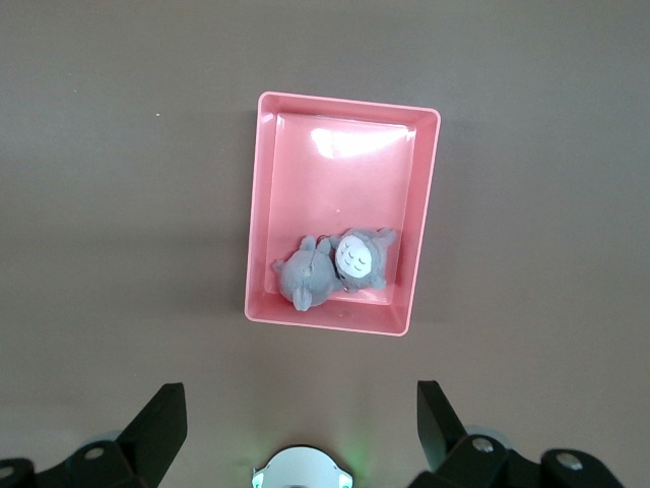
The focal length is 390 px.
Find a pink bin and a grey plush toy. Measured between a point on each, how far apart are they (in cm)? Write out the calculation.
Pink bin: pixel (341, 165), depth ≈ 62.6 cm
Grey plush toy: pixel (308, 277), depth ≈ 59.4 cm
Difference in the image plane ≈ 18.2 cm
Depth difference = 62.6 - 59.4 = 3.2 cm
Straight-line distance = √(difference in the image plane² + depth difference²) = √(18.2² + 3.2²) = 18.5 cm
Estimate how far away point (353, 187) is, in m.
0.63
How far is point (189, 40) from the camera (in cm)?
59.1
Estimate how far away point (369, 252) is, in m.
0.58
